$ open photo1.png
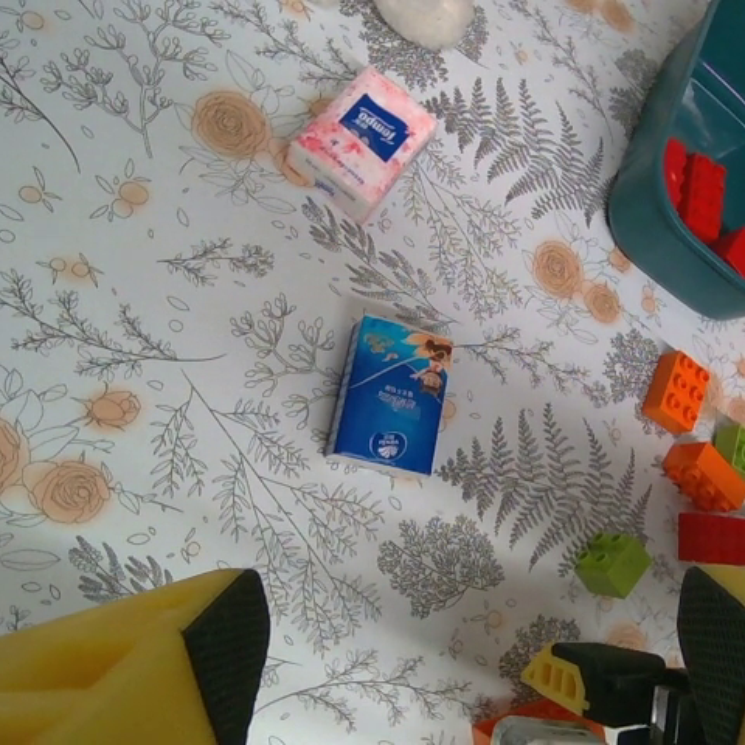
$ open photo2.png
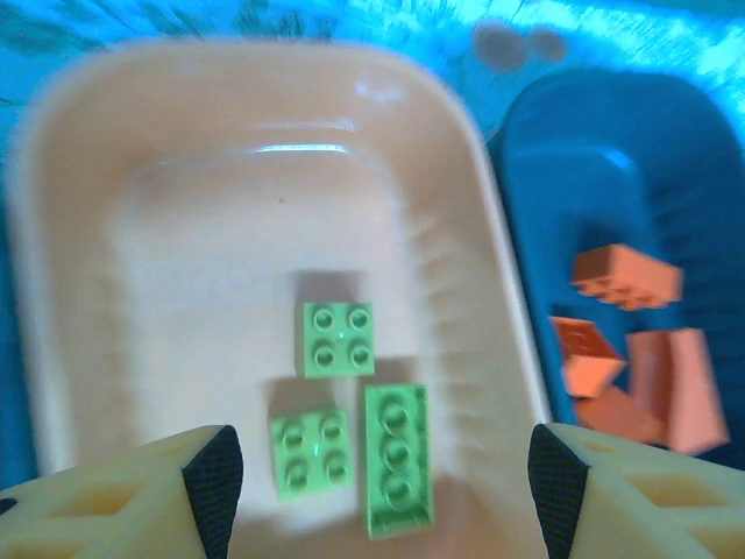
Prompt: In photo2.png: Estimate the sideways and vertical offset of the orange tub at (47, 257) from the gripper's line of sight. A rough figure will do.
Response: 10 centimeters left, 2 centimeters up

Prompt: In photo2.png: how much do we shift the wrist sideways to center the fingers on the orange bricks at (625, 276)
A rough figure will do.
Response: 13 centimeters right

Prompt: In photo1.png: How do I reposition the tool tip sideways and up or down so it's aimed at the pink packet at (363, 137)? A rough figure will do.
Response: 6 centimeters left, 4 centimeters up

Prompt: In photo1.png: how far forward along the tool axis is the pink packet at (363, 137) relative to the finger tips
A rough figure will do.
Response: 28 centimeters

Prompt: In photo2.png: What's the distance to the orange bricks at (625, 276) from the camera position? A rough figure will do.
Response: 25 centimeters

